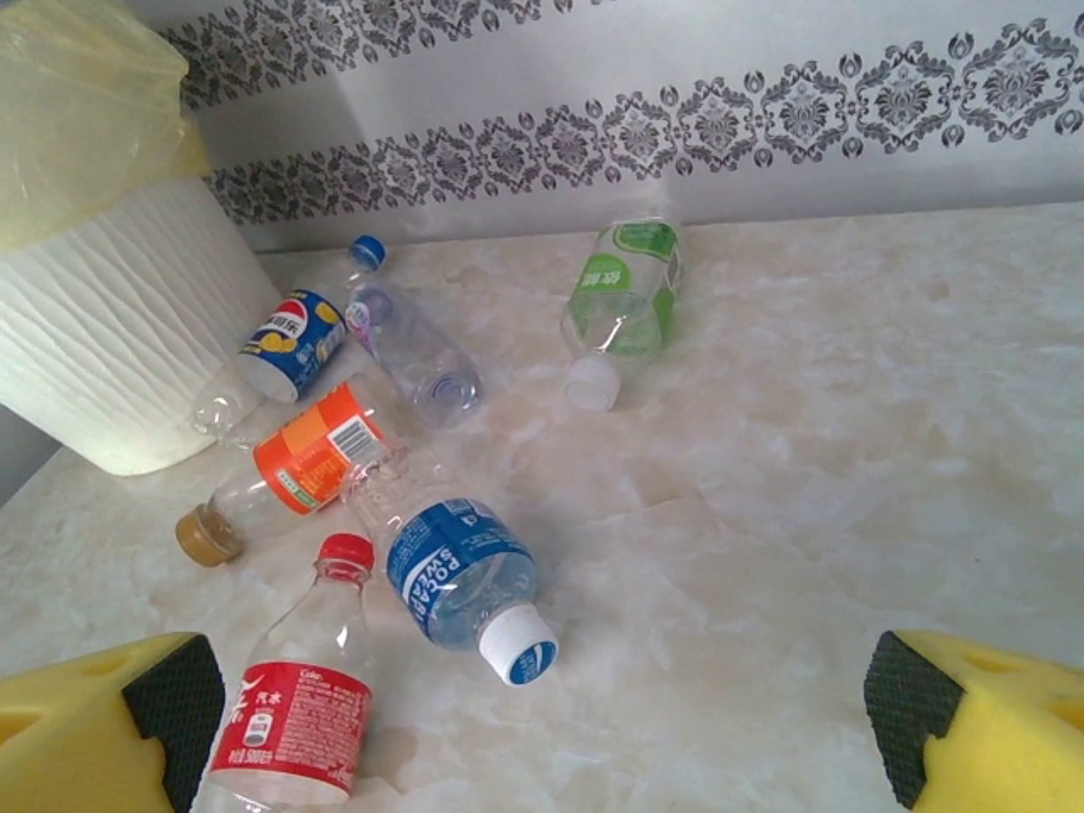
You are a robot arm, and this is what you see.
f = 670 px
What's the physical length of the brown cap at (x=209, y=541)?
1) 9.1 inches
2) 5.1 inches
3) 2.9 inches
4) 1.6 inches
4)

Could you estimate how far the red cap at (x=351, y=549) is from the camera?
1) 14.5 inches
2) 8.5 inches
1)

